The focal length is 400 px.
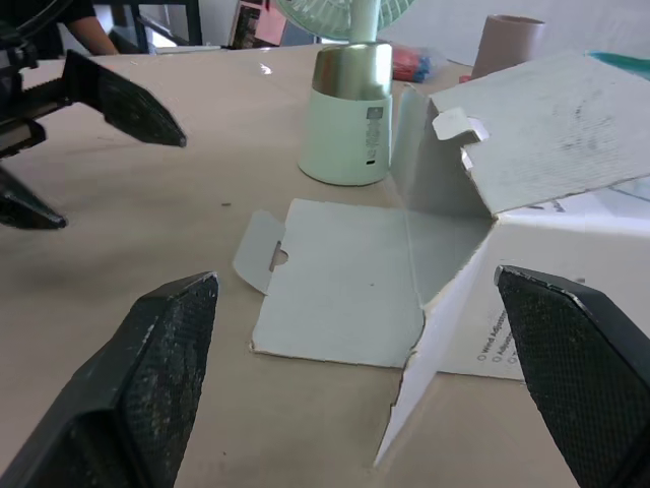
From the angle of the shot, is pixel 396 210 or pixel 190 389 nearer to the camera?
pixel 190 389

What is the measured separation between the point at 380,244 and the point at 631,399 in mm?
201

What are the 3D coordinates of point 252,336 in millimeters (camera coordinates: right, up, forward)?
(-36, -43, 190)

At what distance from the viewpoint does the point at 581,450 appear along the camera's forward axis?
0.229 feet

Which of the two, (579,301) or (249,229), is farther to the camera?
(249,229)

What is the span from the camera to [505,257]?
138 millimetres

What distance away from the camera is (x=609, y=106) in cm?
16.2

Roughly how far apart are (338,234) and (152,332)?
0.202 metres

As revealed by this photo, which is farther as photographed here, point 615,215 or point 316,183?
point 316,183

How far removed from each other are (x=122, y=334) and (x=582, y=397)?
8.0 centimetres

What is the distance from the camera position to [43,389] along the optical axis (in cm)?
16.0

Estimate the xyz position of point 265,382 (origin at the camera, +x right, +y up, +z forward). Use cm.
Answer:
(-2.7, -5.9, 17.0)

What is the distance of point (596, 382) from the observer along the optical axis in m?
0.066

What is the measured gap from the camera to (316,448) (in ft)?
0.489

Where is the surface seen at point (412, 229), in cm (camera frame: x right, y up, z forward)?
(5.9, 1.1, 27.5)

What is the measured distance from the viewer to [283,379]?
0.172 meters

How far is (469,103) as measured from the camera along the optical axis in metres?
0.210

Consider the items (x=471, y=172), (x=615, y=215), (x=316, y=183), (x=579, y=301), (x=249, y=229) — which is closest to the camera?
(x=579, y=301)

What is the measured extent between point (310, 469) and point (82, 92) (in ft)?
0.693

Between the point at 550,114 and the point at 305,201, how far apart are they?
0.556 feet

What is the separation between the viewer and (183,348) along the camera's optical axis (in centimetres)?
7.6

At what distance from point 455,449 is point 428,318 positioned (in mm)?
69

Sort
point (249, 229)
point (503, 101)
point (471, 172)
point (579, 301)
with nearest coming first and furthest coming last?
point (579, 301)
point (471, 172)
point (503, 101)
point (249, 229)
